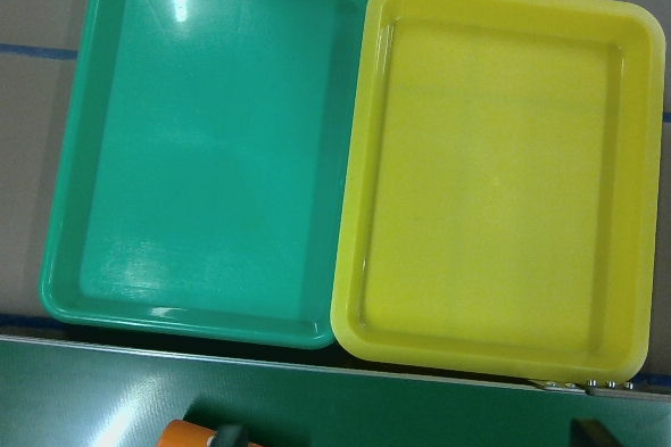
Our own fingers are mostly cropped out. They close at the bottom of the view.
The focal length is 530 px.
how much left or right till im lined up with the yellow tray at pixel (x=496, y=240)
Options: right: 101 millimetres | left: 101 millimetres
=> right: 101 millimetres
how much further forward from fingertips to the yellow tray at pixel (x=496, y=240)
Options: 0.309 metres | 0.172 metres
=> 0.309 metres
